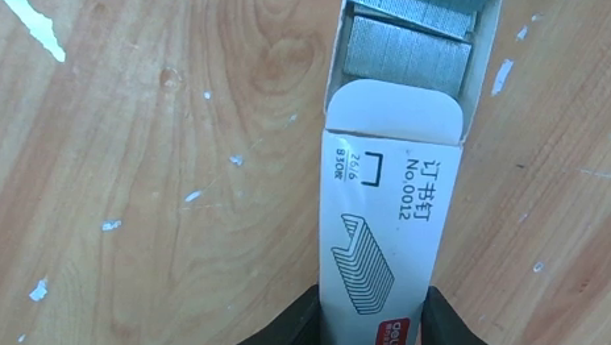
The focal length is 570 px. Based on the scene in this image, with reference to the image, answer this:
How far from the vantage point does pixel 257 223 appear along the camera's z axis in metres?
0.14

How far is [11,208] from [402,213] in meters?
0.09

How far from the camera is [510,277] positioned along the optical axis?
149 millimetres

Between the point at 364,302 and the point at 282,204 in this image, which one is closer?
the point at 364,302

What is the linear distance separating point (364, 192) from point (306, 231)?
3.4 centimetres

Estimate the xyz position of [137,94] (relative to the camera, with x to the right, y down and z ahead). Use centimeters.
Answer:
(-3.6, -1.7, 13.5)

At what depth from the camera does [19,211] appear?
0.14 meters

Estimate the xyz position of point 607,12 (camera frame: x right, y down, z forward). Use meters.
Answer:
(0.070, -0.038, 0.126)

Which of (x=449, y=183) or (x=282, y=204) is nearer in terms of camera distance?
(x=449, y=183)

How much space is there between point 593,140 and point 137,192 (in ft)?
0.37

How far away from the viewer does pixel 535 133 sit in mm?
136

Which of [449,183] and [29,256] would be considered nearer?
[449,183]

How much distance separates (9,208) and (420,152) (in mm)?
97

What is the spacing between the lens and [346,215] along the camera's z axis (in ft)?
0.38

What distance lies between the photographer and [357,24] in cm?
11.3

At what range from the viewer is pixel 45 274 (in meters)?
0.15

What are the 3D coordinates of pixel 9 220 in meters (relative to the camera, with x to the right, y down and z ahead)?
(-0.069, 0.012, 0.145)

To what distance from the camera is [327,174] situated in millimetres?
116

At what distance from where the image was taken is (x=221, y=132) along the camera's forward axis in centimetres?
13.7

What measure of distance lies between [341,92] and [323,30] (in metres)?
0.02
